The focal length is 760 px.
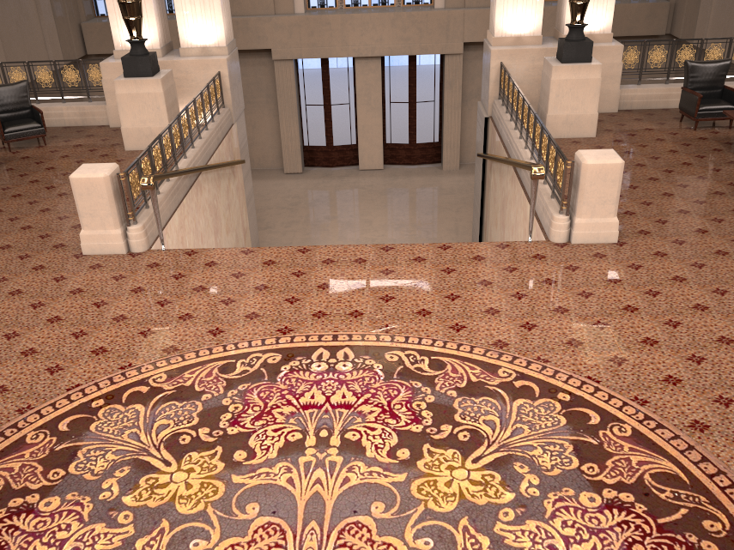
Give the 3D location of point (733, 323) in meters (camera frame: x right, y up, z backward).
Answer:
(2.89, -0.39, -5.98)

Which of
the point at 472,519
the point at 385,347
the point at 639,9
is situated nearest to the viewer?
the point at 472,519

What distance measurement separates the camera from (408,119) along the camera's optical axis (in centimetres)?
1934

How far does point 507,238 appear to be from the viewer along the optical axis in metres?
10.1

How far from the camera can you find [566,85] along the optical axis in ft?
34.6

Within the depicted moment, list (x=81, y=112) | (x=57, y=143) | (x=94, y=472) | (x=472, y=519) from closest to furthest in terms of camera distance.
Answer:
1. (x=472, y=519)
2. (x=94, y=472)
3. (x=57, y=143)
4. (x=81, y=112)

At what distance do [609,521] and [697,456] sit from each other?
2.87ft

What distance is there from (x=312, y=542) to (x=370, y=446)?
2.92 ft

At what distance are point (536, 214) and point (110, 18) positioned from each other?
24.4 ft

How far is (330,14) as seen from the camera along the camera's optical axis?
59.0 feet

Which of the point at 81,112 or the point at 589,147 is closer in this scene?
the point at 589,147

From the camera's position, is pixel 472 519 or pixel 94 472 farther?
pixel 94 472

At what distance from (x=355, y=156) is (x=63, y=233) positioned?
12269mm

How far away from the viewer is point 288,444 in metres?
4.77

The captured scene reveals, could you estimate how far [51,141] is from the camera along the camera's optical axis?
1167 cm

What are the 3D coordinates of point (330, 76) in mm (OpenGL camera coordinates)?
(-892, 4735, -18944)

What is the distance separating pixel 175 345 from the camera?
5972 millimetres

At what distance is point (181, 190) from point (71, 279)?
2267 millimetres

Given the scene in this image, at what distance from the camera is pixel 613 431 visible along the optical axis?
15.7 feet

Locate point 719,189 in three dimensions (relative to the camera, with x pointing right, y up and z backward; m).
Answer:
(4.00, 0.96, -8.77)

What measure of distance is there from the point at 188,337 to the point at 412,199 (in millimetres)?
12012

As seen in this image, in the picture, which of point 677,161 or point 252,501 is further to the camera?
point 677,161

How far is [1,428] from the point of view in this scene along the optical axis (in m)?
5.04
